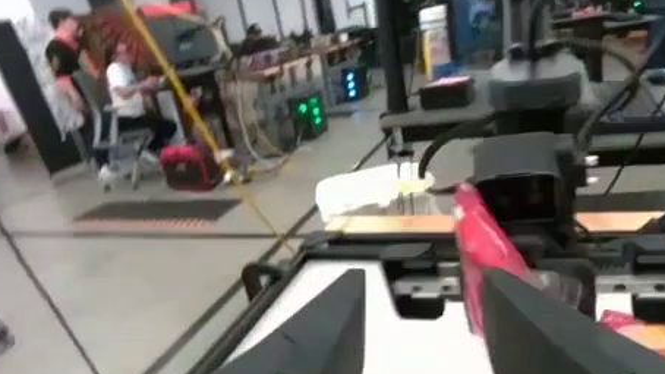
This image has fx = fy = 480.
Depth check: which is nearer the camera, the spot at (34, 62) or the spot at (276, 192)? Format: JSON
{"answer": "spot at (276, 192)"}
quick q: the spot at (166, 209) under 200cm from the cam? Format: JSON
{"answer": false}
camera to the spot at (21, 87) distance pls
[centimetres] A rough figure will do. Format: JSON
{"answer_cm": 510}
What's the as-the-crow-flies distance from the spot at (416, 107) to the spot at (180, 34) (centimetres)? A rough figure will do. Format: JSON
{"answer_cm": 390}
